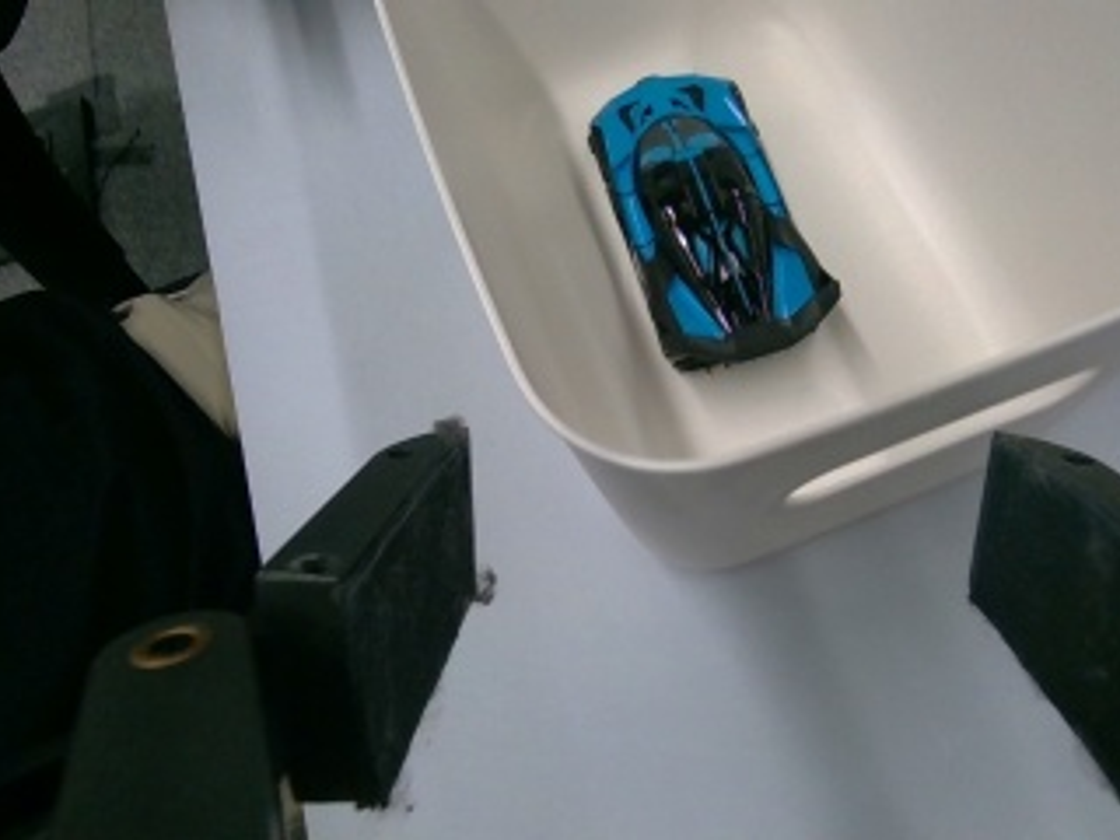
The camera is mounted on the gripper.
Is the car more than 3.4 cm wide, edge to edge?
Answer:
yes
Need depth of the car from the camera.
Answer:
29.2 cm
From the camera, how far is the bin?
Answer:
33.3 cm
